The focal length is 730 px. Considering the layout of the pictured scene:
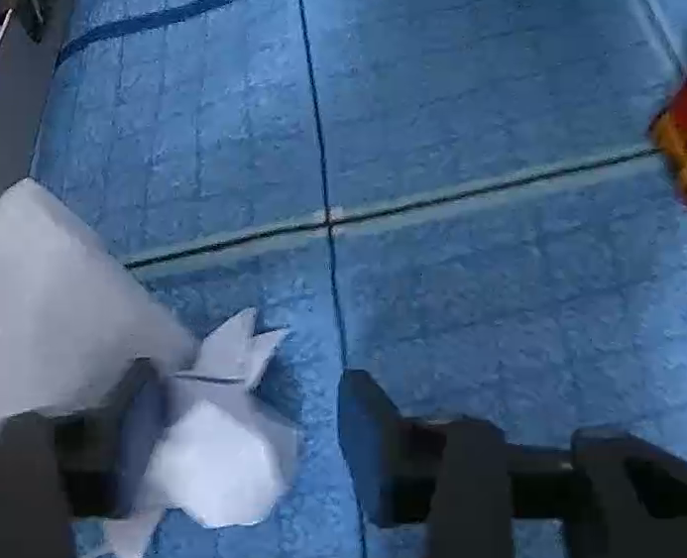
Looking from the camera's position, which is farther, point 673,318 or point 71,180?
point 71,180

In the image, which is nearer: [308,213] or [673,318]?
[673,318]

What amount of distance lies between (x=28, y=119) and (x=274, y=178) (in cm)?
10.1

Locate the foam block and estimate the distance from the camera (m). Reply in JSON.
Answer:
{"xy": [24, 306], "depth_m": 0.161}

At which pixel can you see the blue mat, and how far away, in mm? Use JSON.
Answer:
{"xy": [460, 88], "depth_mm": 212}

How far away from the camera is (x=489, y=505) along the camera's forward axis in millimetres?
76

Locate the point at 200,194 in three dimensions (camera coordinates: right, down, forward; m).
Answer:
(-0.043, -0.025, 0.221)

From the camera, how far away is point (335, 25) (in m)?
0.233

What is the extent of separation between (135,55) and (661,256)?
19.1cm

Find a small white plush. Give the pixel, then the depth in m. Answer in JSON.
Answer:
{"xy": [227, 460], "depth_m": 0.148}

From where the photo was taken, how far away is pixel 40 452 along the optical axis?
81 mm

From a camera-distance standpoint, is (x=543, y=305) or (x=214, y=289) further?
(x=214, y=289)

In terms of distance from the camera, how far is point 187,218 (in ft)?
0.715

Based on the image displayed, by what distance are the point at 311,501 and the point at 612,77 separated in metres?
0.142

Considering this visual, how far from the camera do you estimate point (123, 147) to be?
0.779ft

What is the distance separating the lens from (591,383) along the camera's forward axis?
6.65 inches

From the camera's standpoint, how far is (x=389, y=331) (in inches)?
7.38

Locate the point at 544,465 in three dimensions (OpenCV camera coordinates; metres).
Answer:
(0.026, 0.024, 0.089)

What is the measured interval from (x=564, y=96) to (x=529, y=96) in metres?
0.010

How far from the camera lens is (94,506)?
8.6cm
